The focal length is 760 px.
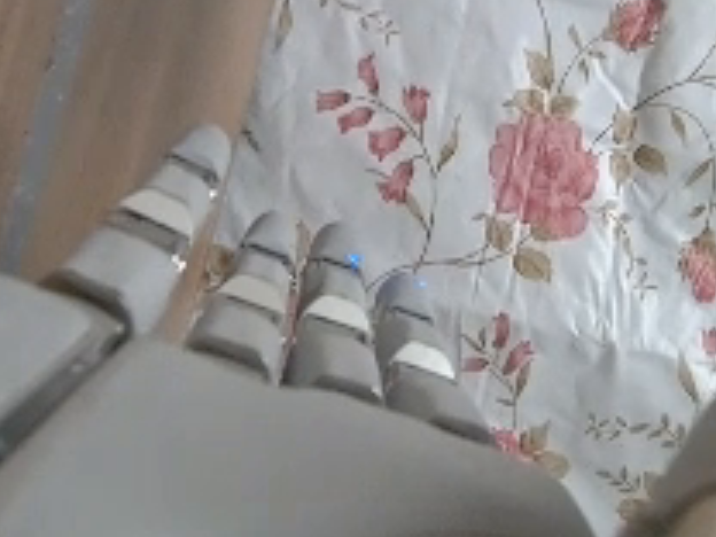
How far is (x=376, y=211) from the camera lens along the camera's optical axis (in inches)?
20.72

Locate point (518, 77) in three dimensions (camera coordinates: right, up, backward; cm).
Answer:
(11.4, 12.5, -52.5)

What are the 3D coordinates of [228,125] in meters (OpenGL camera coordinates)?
(-0.077, 0.082, -0.474)

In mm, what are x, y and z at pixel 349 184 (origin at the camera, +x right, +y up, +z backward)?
(-4, 55, -525)

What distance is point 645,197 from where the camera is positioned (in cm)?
53.0

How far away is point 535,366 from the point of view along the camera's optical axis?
0.53m

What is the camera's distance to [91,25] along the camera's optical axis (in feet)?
0.83

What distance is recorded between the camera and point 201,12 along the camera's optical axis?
0.36m

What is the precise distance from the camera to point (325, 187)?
0.53 m

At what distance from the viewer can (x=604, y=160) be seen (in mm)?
529

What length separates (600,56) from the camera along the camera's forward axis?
0.53 metres

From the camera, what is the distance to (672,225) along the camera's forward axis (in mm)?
529

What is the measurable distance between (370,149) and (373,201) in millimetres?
33
